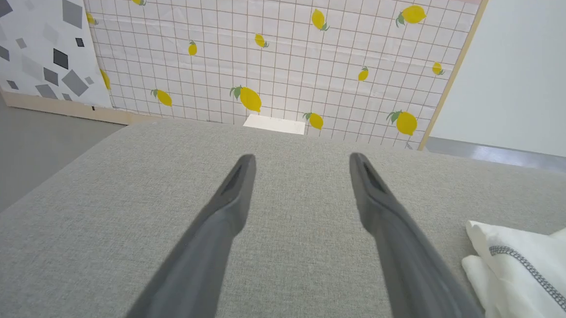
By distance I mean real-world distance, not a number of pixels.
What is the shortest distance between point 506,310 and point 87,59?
1268 mm

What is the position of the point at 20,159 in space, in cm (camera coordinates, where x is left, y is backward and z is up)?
(93.0, -84.5, -0.2)

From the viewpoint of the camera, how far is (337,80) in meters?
0.83

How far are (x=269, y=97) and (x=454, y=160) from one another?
65.8cm

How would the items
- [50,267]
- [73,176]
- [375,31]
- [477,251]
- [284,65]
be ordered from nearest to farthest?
[50,267]
[477,251]
[73,176]
[375,31]
[284,65]

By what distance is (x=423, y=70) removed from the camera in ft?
2.54

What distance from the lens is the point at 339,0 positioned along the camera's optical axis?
0.70 m

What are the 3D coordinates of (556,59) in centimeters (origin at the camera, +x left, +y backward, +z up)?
(-107.2, -83.4, 38.9)

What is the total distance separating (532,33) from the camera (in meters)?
0.80

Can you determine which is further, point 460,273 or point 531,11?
point 531,11

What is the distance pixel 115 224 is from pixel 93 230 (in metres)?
0.02

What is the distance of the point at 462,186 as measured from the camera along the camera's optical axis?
329 millimetres

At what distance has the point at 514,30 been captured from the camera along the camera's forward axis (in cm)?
80.3

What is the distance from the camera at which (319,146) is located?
15.35 inches

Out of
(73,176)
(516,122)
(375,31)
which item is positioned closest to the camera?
(73,176)

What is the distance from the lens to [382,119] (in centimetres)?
89.6

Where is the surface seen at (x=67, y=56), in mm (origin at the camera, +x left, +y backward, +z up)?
(824, -899, 393)

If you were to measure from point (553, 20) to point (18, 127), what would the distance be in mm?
2134

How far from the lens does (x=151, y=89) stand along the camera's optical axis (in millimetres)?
948

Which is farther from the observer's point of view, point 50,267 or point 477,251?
point 477,251

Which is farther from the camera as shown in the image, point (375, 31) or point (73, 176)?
point (375, 31)

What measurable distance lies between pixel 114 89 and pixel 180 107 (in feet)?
0.88

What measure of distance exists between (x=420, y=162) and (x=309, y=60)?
56.7 cm
